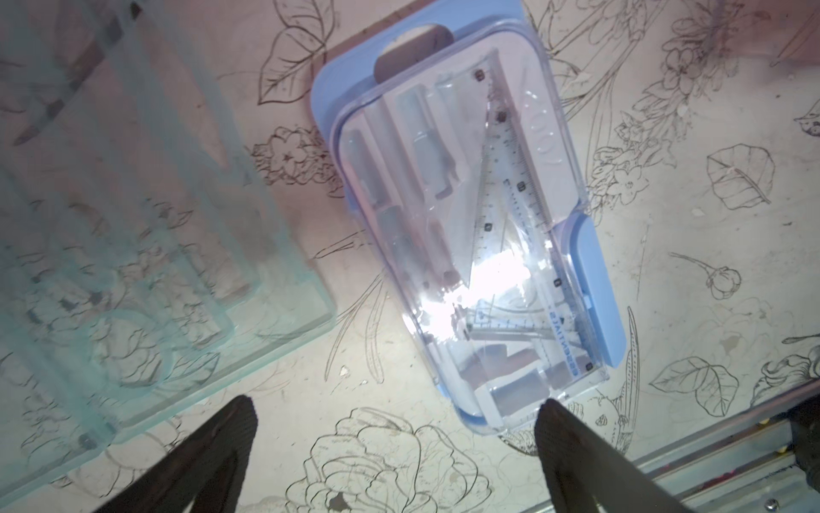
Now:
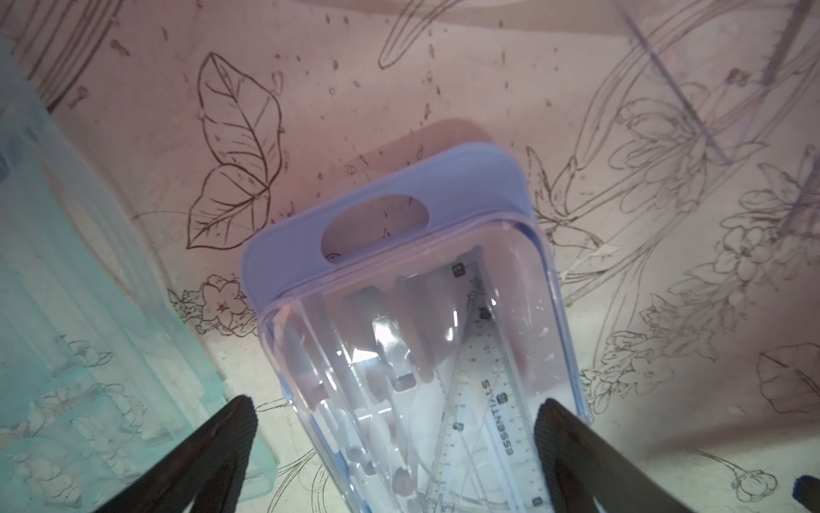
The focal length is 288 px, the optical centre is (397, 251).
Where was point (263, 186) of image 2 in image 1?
[320, 43]
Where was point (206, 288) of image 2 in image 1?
[273, 140]
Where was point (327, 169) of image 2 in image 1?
[370, 25]
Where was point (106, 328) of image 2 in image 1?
[187, 188]
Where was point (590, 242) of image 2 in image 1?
[570, 71]
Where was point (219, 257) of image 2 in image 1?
[285, 110]
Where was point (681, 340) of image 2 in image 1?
[649, 151]
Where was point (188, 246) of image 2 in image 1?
[260, 102]
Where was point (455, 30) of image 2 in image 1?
out of view
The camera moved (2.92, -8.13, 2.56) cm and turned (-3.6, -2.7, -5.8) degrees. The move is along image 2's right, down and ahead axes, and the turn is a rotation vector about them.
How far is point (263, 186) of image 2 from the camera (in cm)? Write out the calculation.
In image 1: (320, 43)
Lens distortion: small, but non-square pixels can throw off triangulation
Estimated depth ≈ 10.6 cm
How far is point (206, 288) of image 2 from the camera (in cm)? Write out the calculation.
In image 1: (273, 140)
Lens distortion: small
Corrected for the turn = (273, 140) rotated by (3.6, 2.7, 5.8) degrees = (298, 109)
Shift in y = 109 - 288 = -179 px
Pixels from centre = 109 - 251 = -142 px
Depth = (focal length × move down - pixels from centre × move ahead) / shift = (288 × (-8.13) - (-142) × 2.56) / (-179) = (-2341.44 - (-363.52)) / (-179) = -1977.92 / (-179) = 11.0 cm
